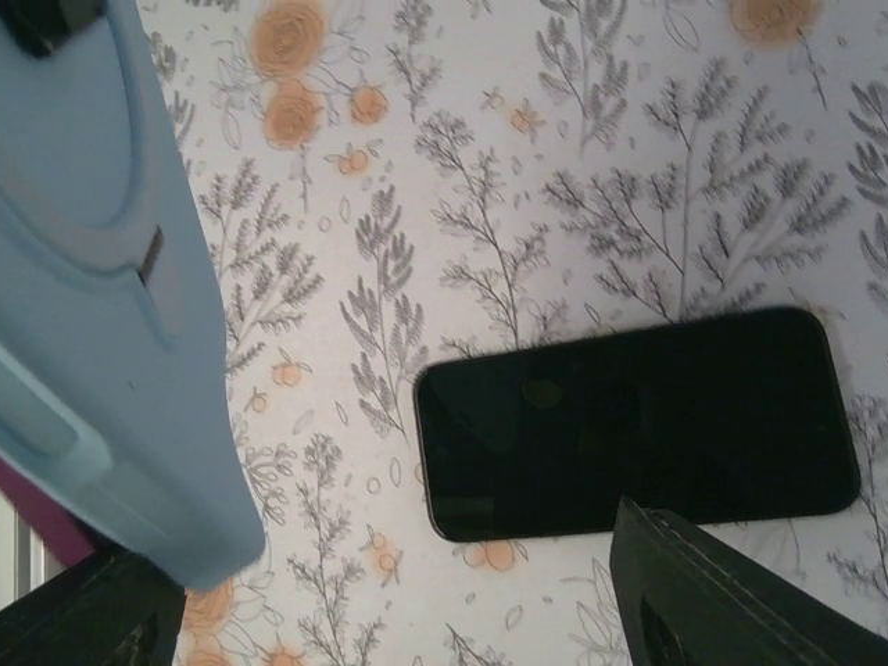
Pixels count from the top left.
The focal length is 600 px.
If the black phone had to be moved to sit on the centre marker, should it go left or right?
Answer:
Left
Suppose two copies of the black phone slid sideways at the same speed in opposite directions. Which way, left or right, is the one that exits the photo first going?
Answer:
Right
